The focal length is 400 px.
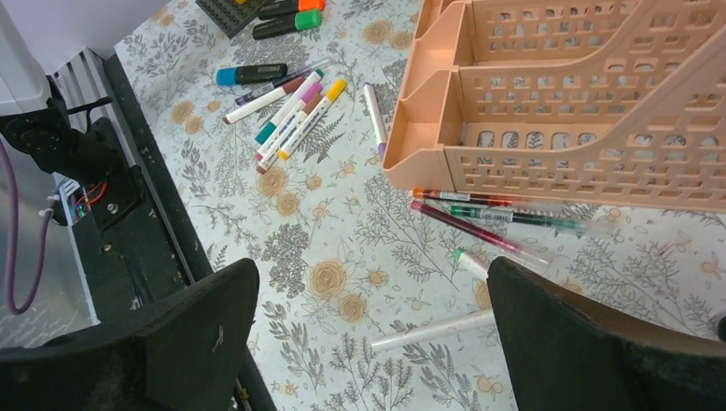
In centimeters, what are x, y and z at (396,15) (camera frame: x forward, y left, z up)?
(53.0, -4.4, 24.7)

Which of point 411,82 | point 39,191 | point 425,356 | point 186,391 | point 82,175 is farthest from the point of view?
point 39,191

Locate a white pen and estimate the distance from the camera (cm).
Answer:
(434, 331), 35.6 cm

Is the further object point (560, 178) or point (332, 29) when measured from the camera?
point (332, 29)

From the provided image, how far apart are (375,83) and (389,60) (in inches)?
1.43

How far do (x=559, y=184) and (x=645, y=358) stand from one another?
12.16 inches

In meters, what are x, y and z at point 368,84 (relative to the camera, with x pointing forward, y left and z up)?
(0.485, -0.006, 0.144)

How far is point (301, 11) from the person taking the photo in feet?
1.894

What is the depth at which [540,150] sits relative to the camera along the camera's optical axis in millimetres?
301

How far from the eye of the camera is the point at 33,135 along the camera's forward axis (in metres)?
0.477

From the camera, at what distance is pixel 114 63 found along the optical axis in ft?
2.410

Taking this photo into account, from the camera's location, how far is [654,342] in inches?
2.63

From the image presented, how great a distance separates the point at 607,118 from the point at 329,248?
299 millimetres

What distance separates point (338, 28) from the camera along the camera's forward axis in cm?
55.6

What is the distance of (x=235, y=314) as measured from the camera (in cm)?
12.4

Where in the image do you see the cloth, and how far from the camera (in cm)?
[348, 361], 37.6 cm

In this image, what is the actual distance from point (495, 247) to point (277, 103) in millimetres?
335

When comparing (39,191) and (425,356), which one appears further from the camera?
(39,191)

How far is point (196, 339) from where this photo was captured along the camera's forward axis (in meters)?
0.099
